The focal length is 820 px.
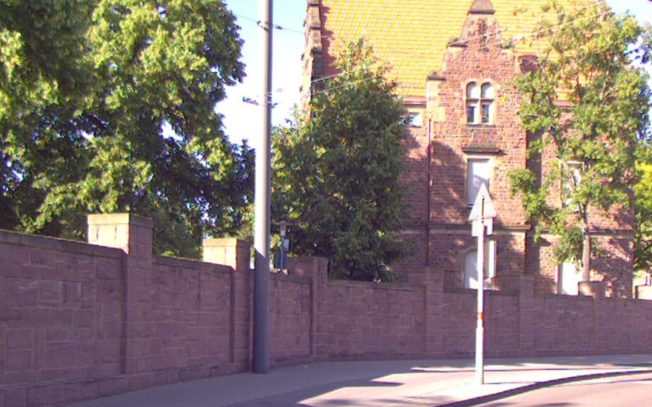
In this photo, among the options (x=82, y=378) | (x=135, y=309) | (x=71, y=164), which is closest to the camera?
(x=82, y=378)

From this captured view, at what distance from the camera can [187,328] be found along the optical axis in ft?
48.2

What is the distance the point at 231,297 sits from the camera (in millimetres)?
16477

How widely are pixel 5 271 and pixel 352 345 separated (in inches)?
525

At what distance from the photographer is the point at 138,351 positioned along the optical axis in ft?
42.3

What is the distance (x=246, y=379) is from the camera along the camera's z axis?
1420 cm

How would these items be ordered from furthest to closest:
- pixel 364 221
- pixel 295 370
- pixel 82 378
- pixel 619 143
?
pixel 619 143
pixel 364 221
pixel 295 370
pixel 82 378

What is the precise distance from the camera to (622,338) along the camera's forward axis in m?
32.9

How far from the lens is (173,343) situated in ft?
46.7

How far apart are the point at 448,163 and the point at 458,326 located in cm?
1995

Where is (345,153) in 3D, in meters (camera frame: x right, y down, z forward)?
(0.58, -1.48, 26.09)

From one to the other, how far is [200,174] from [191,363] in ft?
78.4

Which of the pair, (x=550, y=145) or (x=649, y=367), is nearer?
(x=649, y=367)

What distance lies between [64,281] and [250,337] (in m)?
5.97

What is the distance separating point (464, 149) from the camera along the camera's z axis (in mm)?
44810

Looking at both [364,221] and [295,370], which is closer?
[295,370]

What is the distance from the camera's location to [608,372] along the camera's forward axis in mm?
20624

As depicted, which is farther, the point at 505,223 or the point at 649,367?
the point at 505,223

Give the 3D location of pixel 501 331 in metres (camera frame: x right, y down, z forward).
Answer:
(5.75, 4.08, 27.21)

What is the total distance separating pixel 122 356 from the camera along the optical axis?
1254 cm

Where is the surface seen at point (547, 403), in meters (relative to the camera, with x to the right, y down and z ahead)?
(3.61, 3.15, 13.39)

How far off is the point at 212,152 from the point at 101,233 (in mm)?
19558

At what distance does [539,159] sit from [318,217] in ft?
75.5
